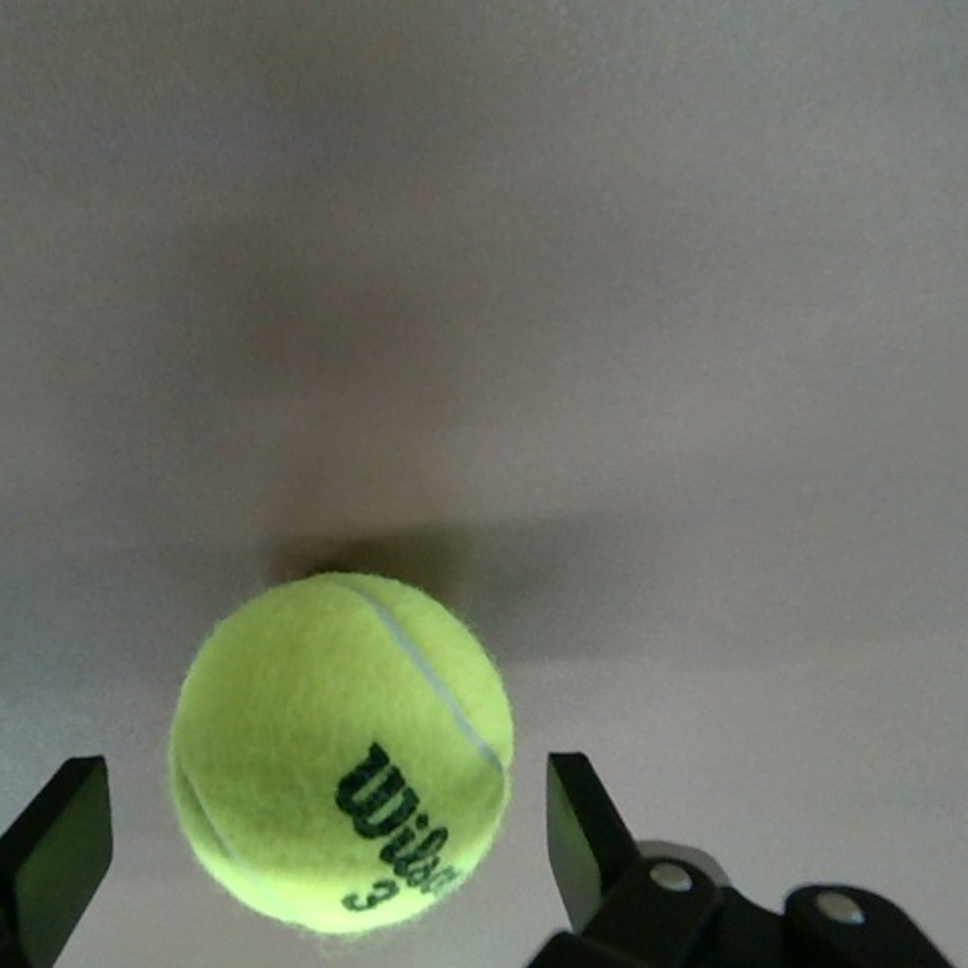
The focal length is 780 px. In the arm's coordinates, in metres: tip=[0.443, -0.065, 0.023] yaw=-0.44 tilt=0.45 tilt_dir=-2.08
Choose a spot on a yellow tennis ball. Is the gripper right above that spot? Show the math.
Yellow tennis ball: at (341, 779)
Spot straight below the gripper: (328, 771)
Error right in the image ≈ 0.005 m
Error up in the image ≈ 0.031 m
Image right, in the arm's axes = (cos(yaw), sin(yaw)) = (cos(-0.44), sin(-0.44)) = (0.905, -0.426)
Image up, in the arm's axes = (-sin(yaw), cos(yaw)) = (0.426, 0.905)
Move = error right · image right + error up · image up = 0.005 · (0.905, -0.426) + 0.031 · (0.426, 0.905) = (0.018, 0.026) m
New position = tip + move = (0.443, -0.065) + (0.018, 0.026) = (0.461, -0.039) m
Distance to move = √(0.018² + 0.026²) = 0.032 m
Lined up (within 0.02 m)? 0.032 ≥ 0.02, so no
